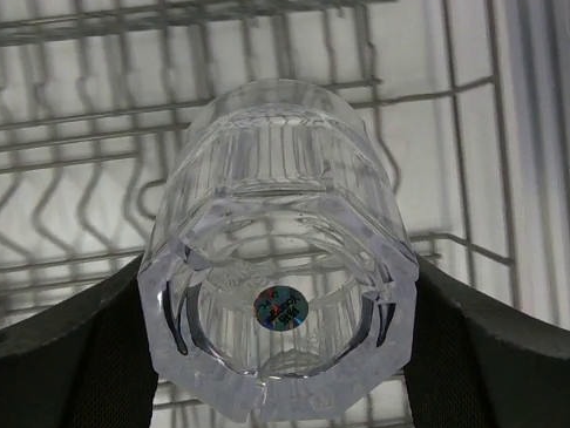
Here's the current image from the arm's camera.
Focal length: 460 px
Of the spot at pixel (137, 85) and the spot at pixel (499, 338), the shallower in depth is the spot at pixel (499, 338).
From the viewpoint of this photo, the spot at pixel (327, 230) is 0.098 m away.
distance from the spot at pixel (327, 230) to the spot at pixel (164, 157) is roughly 0.252 m
